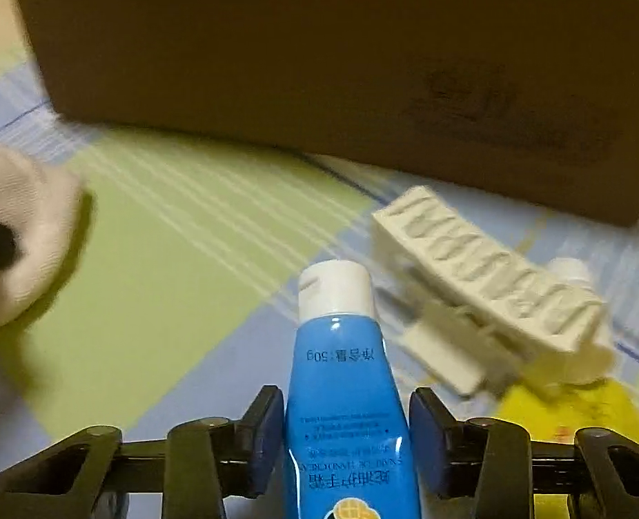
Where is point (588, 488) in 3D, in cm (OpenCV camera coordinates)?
(4.2, 3.6, 6.8)

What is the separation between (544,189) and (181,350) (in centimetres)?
17.6

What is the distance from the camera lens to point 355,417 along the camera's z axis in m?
0.125

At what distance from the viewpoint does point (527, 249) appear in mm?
218

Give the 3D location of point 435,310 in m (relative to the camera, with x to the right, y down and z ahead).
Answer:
(0.040, 0.018, 0.174)

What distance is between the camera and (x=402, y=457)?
11.9cm

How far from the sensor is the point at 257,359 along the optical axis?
0.185 metres

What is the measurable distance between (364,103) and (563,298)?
4.75 inches

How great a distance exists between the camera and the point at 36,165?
0.665 ft

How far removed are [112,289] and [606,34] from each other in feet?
0.719

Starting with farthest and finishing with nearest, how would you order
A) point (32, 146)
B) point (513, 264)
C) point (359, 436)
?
point (32, 146), point (513, 264), point (359, 436)

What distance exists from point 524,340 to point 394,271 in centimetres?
5.4

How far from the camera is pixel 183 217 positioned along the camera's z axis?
229 mm

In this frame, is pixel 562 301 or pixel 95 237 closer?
pixel 562 301

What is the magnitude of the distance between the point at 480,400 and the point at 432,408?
71 millimetres

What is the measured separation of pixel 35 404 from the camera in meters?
0.167

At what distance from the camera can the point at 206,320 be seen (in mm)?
195

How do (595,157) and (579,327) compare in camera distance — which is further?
(595,157)

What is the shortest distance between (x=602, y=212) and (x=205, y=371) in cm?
19.5

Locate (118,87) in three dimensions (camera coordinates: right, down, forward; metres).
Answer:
(-0.107, -0.091, 0.248)

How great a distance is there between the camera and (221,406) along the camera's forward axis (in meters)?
0.173

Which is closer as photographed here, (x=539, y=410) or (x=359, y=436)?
(x=359, y=436)

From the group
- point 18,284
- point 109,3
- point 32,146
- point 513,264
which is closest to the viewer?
point 513,264
